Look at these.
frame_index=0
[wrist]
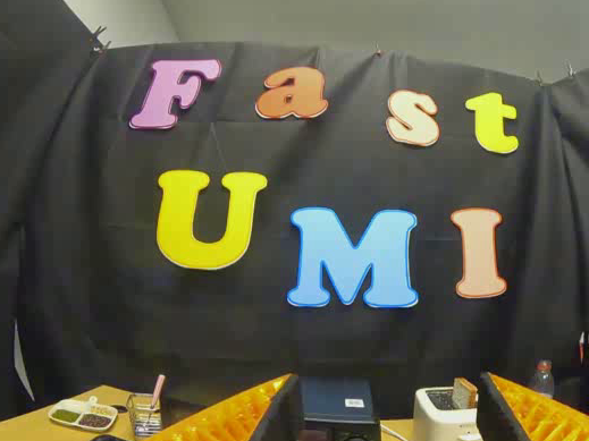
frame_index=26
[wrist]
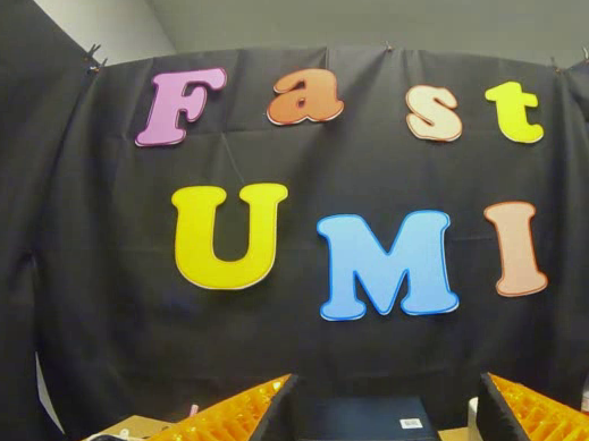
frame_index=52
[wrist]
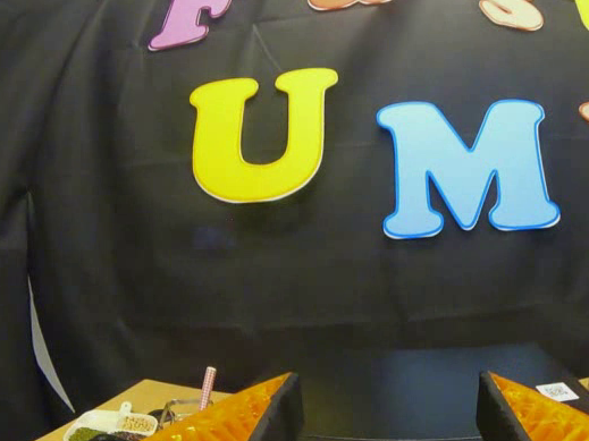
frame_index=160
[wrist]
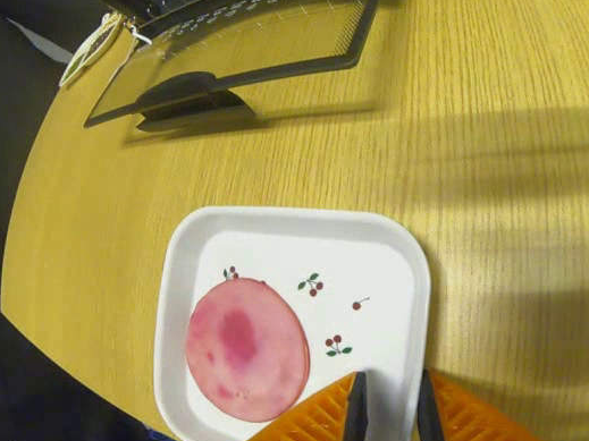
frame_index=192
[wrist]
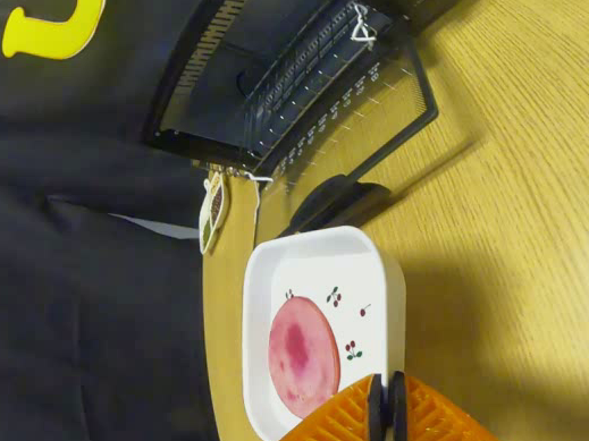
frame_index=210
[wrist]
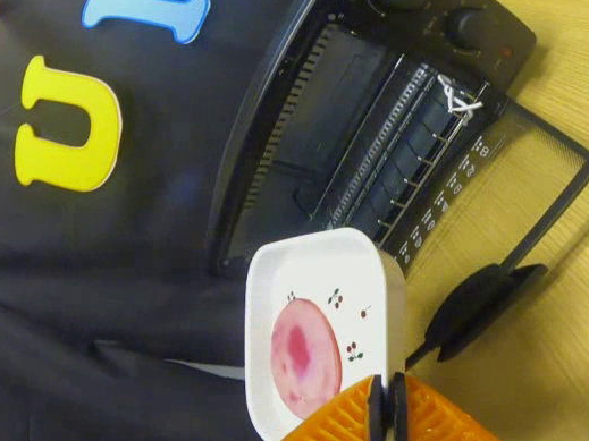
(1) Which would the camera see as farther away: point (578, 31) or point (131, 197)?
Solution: point (131, 197)
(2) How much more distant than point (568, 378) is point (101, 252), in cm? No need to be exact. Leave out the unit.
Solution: 70
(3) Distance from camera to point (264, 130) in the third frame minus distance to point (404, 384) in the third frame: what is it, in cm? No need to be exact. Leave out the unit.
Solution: 44
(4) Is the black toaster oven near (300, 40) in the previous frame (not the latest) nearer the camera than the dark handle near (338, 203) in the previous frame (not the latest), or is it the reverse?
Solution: dark handle
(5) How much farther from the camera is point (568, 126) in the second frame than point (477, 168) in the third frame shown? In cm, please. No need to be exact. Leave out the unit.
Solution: 33
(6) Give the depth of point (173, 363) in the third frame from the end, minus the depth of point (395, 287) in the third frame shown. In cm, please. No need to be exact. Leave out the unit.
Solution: -46
